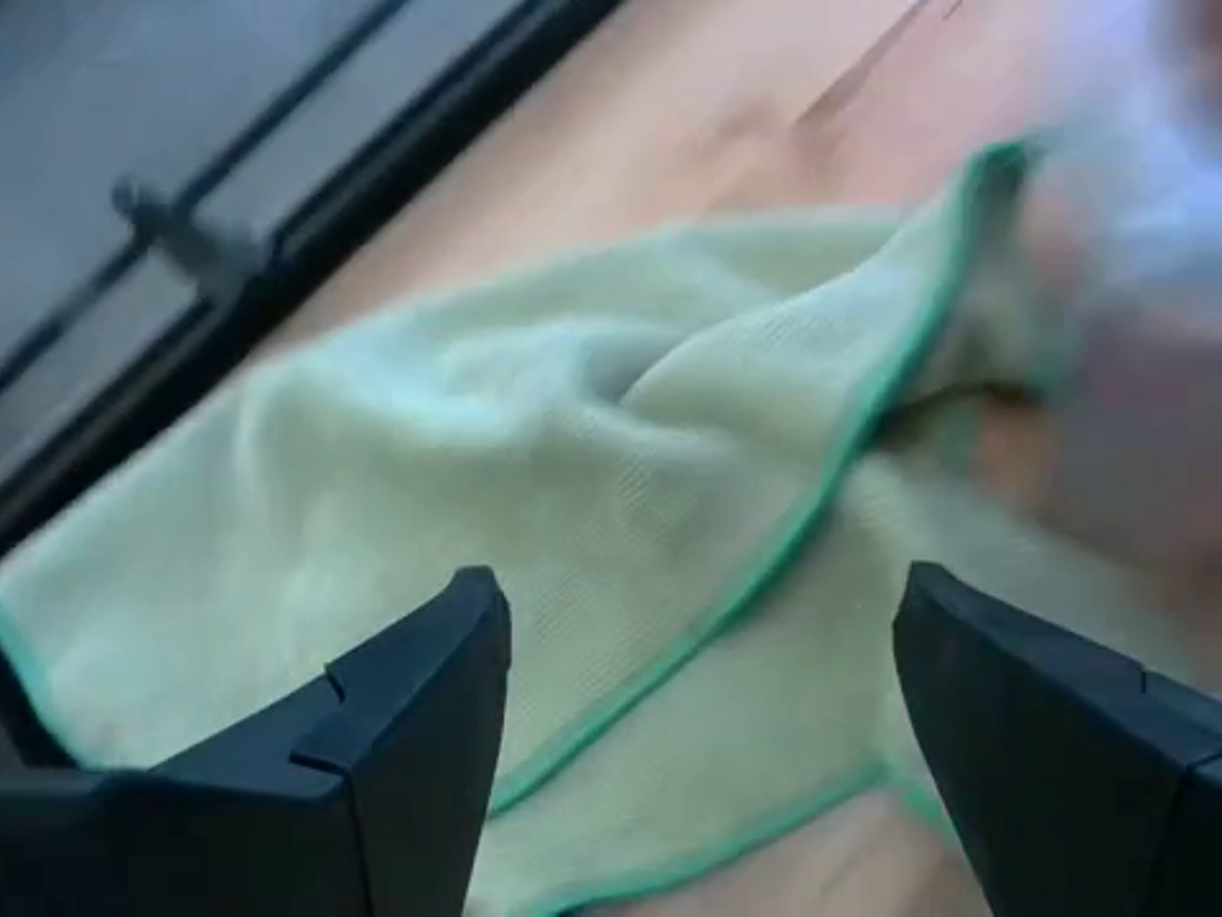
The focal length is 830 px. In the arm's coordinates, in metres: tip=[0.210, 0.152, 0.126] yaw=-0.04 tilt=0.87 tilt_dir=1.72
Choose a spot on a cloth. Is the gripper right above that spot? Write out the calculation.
Cloth: pixel (612, 424)
Going straight down, the gripper lands at: (770, 759)
Offset right in the picture ≈ -0.034 m
Offset up in the picture ≈ 0.087 m
Picture right, in the arm's axes = (cos(yaw), sin(yaw)) = (cos(-0.04), sin(-0.04)) = (0.999, -0.040)
Picture up, in the arm's axes = (-sin(yaw), cos(yaw)) = (0.040, 0.999)
Move = offset right · picture right + offset up · picture up = -0.034 · (0.999, -0.040) + 0.087 · (0.040, 0.999) = (-0.030, 0.088) m
Goal = tip + move = (0.210, 0.152) + (-0.030, 0.088) = (0.180, 0.240) m
Length of the move = √((-0.030)² + 0.088²) = 0.093 m
Lined up (within 0.02 m)? 0.093 ≥ 0.02, so no
